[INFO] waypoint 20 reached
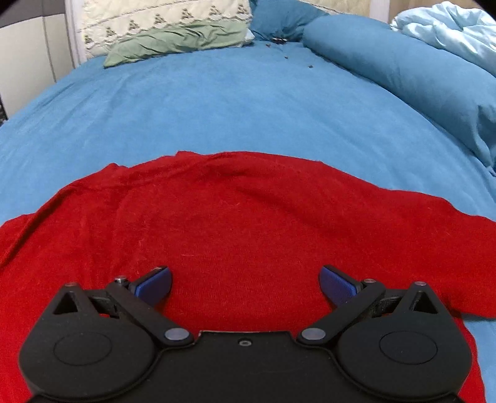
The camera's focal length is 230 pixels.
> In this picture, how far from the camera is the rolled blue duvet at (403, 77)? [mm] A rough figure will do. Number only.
324
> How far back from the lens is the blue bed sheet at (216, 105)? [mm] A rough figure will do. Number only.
315
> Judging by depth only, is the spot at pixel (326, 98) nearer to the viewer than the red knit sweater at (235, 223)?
No.
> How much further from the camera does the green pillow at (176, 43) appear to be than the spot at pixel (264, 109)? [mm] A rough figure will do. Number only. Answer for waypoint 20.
423
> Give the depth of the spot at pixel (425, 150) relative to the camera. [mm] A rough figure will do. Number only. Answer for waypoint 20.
238
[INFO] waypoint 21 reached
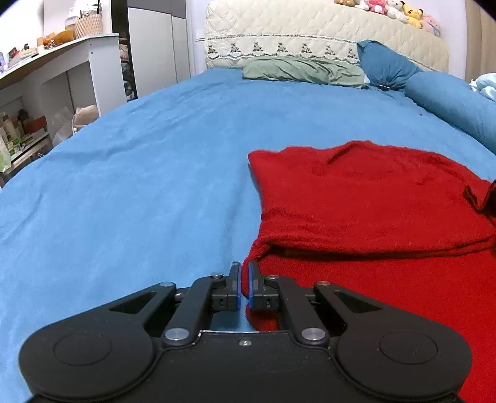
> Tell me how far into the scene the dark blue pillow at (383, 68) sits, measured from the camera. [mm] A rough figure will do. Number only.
998
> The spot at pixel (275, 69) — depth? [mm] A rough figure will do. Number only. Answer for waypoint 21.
971
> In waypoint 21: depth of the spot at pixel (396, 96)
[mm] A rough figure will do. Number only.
838
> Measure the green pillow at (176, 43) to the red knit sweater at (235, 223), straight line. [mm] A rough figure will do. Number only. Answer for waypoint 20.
952
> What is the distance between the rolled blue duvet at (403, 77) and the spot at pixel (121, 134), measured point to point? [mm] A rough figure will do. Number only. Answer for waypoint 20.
524
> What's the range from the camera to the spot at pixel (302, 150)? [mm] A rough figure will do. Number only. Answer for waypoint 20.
233
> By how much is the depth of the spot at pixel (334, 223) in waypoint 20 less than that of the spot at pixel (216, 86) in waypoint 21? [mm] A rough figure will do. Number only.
631
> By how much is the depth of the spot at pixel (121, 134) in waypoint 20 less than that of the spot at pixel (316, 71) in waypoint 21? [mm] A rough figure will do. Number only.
669
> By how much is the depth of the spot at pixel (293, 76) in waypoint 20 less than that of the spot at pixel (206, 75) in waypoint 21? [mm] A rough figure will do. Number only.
627
